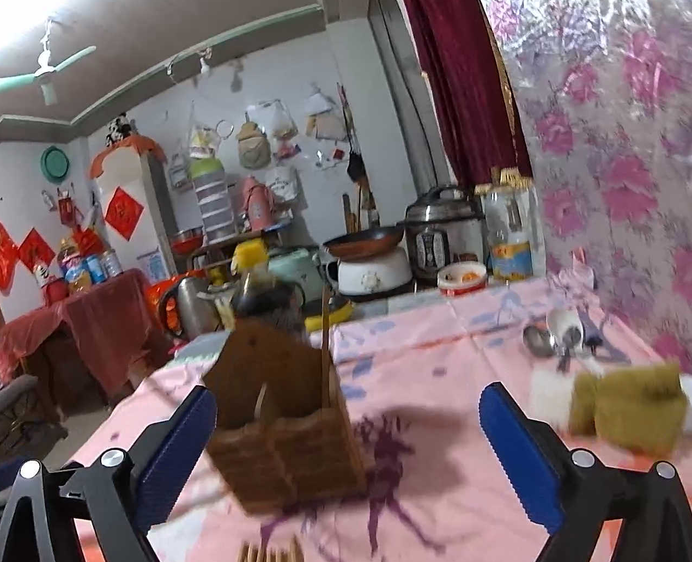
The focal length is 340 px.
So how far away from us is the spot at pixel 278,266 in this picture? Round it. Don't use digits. ninety-six centimetres
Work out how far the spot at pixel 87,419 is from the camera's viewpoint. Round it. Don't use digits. one hundred fifty-five centimetres
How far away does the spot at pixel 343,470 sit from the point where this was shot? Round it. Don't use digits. twenty-nine centimetres
